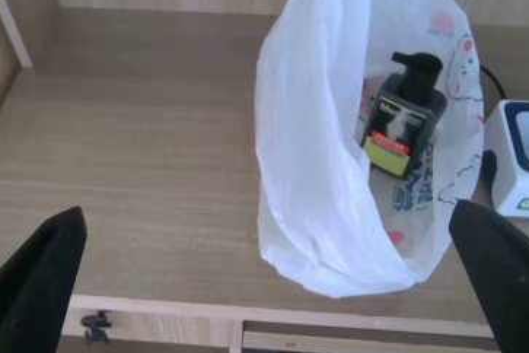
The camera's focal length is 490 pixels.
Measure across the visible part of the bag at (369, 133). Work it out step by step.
True size ≈ 21.2 cm
Endpoints: (257, 133), (481, 133)
Apparent size = 481 − 257 = 224 px
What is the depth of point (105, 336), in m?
0.526
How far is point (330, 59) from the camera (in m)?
0.371
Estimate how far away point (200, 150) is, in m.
0.557
